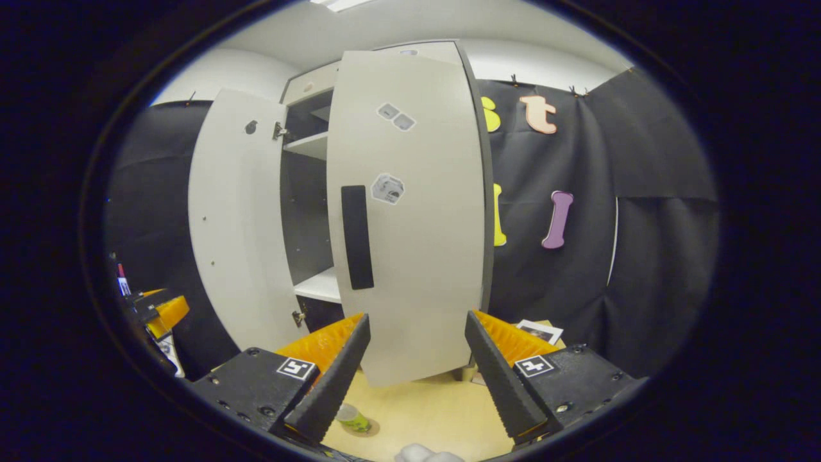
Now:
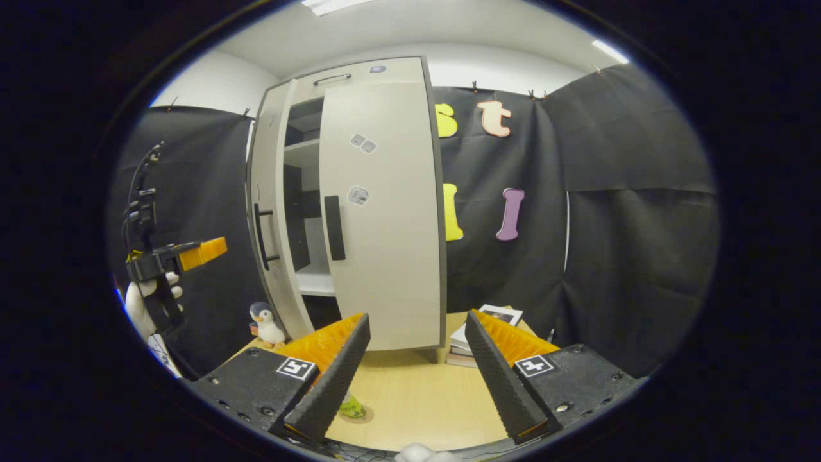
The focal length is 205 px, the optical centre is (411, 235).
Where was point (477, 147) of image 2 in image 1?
[522, 145]
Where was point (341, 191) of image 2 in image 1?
[366, 179]
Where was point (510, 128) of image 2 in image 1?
[556, 124]
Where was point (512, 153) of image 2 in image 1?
[560, 152]
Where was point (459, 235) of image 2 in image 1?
[502, 240]
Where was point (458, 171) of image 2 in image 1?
[503, 169]
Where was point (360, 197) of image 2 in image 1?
[391, 191]
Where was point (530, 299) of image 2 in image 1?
[568, 315]
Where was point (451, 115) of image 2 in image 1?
[493, 109]
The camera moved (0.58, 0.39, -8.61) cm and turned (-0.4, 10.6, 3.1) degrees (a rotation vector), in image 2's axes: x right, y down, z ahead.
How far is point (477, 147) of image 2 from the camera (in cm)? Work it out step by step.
In image 1: (522, 145)
Lens distortion: too large to triangulate
Depth ≈ 89.4 cm
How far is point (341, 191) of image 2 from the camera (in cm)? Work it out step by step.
In image 1: (366, 179)
Lens distortion: too large to triangulate
Depth ≈ 38.2 cm
